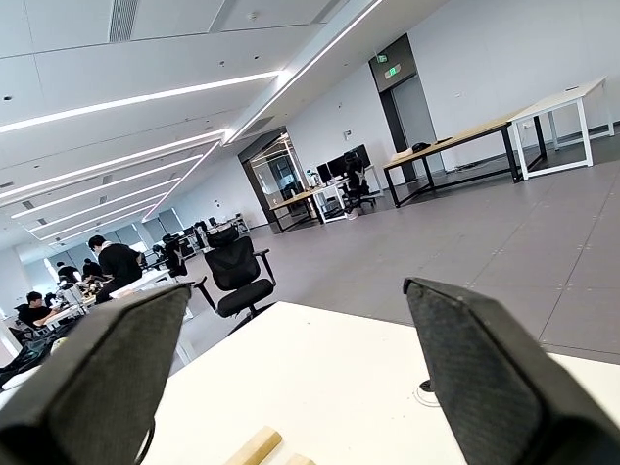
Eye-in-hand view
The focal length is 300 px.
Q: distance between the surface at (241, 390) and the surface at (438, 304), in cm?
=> 65.2 centimetres
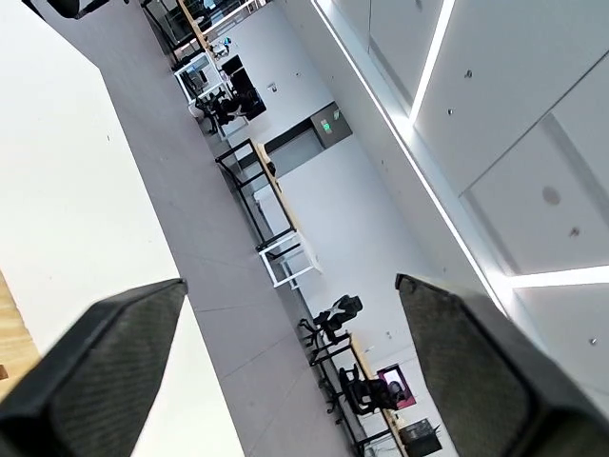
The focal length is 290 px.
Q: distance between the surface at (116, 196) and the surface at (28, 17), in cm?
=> 38.9 centimetres
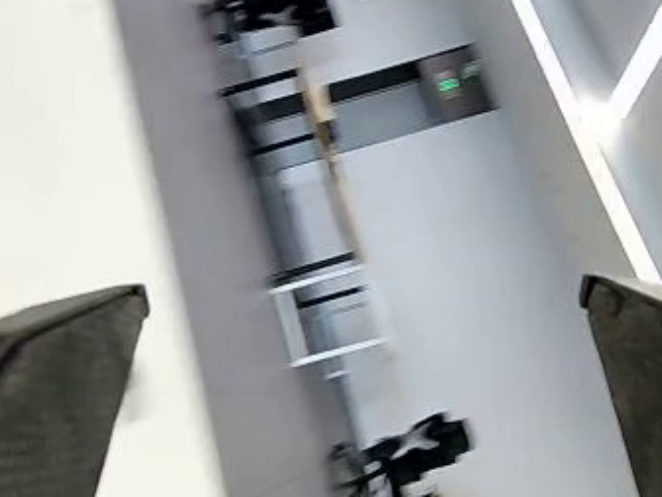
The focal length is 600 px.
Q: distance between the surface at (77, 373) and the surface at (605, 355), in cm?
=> 7.8 centimetres
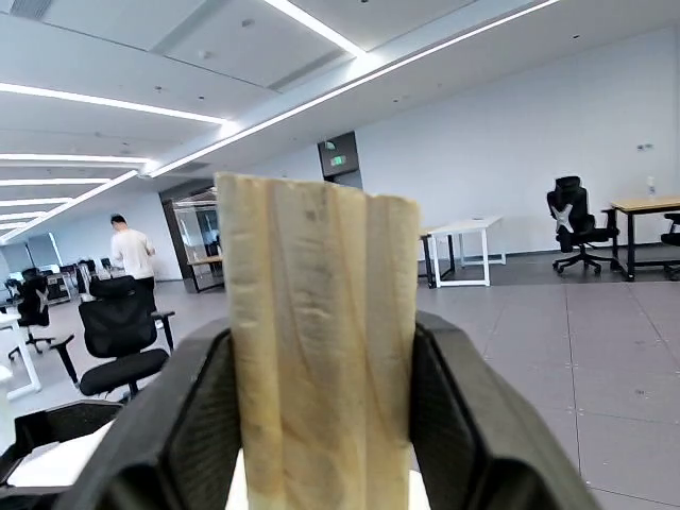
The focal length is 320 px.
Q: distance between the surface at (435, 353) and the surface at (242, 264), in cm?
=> 4.6 centimetres
